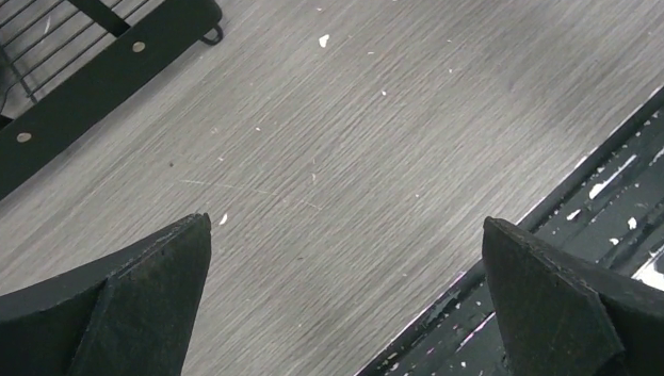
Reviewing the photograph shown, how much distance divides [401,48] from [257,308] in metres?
0.209

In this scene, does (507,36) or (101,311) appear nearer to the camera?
(101,311)

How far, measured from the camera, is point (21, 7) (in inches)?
15.53

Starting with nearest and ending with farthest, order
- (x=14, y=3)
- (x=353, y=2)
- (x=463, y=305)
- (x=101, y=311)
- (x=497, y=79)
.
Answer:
(x=101, y=311) → (x=463, y=305) → (x=497, y=79) → (x=353, y=2) → (x=14, y=3)

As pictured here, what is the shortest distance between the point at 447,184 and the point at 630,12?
17.8cm

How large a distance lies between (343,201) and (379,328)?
0.086 metres

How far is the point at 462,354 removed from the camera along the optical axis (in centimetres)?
28.2

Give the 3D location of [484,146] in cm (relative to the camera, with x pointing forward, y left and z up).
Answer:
(30.6, -10.3, 2.8)

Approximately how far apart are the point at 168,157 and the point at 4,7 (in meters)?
0.214

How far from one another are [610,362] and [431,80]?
269 mm

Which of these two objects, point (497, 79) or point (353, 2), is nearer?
point (497, 79)

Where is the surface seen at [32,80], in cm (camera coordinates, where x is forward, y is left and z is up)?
(37.9, 24.3, 8.8)

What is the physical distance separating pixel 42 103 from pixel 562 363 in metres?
0.319

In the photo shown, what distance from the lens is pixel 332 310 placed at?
30.3 cm

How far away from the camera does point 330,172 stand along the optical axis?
0.322 meters

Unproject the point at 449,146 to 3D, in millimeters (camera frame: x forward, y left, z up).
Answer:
(310, -80, 28)

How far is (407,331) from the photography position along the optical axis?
292 mm

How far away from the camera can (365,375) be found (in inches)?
11.47

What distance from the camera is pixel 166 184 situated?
1.124 ft

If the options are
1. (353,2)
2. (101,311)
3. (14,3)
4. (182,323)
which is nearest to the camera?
(101,311)

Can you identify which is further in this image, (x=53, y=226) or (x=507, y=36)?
(x=53, y=226)

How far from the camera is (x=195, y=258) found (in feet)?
0.453

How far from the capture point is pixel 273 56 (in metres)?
0.349
